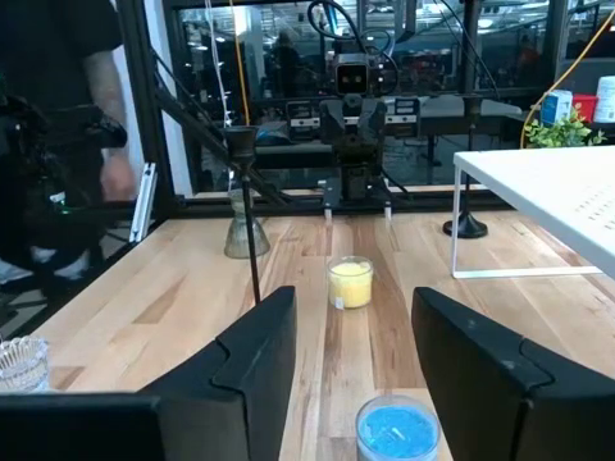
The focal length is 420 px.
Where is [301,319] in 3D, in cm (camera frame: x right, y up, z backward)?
(-0.6, -9.6, -44.7)

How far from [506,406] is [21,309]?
0.543m

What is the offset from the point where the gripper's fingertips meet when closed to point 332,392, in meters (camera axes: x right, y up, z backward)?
(0.007, -0.116, -0.235)

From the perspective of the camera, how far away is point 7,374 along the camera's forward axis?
0.260 metres

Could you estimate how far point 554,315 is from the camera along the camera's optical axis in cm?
42.1

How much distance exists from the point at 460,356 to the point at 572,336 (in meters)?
0.393

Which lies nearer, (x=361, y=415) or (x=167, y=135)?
(x=361, y=415)

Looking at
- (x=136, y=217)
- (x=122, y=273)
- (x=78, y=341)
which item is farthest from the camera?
(x=136, y=217)

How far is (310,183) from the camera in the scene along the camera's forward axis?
2.750 ft

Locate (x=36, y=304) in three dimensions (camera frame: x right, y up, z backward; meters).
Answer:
(-0.324, -0.088, -0.503)

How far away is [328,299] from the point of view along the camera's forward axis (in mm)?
484

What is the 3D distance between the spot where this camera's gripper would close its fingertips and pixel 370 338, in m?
0.315

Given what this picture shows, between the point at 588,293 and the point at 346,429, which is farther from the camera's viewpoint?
the point at 588,293

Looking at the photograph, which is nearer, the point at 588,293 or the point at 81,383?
the point at 81,383

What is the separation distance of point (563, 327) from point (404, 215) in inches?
14.59

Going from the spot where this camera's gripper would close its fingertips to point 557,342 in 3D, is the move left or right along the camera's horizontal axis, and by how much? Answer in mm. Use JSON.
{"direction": "right", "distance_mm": 222}

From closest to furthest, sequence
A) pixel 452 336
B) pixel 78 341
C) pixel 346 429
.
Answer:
pixel 452 336 < pixel 346 429 < pixel 78 341

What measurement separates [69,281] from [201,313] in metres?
0.233

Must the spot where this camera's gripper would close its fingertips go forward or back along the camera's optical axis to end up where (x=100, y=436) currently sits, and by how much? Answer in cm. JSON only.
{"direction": "back", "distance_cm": 7.3}

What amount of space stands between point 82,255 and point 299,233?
1.131ft

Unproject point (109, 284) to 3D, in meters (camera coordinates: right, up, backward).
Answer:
(-0.264, -0.073, -0.561)

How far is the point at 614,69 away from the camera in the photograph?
2042 mm

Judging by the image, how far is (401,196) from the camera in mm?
799

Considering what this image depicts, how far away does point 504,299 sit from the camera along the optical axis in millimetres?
457

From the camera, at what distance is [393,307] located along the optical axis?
1.499 ft

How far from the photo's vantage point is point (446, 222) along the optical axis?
2.269 ft
